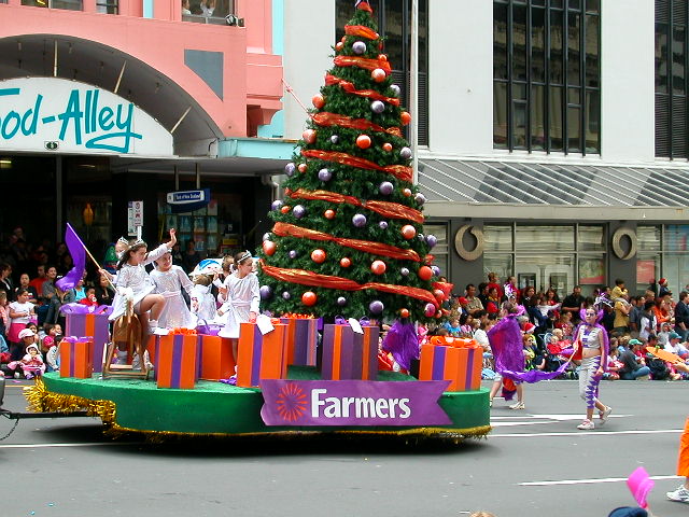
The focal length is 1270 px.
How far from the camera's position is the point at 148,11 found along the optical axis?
26609 millimetres

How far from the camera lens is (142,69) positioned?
24453 mm

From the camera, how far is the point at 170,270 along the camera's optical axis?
14.5 m

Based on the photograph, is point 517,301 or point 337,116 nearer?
point 337,116

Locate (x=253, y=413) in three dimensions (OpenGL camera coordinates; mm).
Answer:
(-915, -1553, -12805)

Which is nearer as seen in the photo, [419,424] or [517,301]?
[419,424]

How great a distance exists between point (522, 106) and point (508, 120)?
718 mm

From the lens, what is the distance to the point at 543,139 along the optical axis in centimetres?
3591

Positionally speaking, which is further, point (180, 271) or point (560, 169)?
point (560, 169)

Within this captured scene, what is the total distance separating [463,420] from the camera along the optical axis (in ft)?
44.7

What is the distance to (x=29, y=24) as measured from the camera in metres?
22.7

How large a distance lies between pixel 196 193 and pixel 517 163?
1205 centimetres

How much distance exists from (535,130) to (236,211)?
33.5 feet

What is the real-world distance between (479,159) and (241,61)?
10.3m

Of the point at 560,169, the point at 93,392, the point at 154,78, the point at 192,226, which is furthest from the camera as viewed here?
the point at 560,169

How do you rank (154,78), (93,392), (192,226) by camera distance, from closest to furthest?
(93,392) < (154,78) < (192,226)

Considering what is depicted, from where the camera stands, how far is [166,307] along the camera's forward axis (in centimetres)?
1438

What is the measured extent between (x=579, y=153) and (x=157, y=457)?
25.9 meters

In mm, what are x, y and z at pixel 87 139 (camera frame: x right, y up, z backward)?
(-4624, 2143, -22938)

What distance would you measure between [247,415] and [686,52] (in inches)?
1152

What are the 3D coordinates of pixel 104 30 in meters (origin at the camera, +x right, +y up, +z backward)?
(-4.46, 4.24, -23.70)

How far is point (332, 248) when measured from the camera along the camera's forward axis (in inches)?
561

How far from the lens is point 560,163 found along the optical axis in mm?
36031
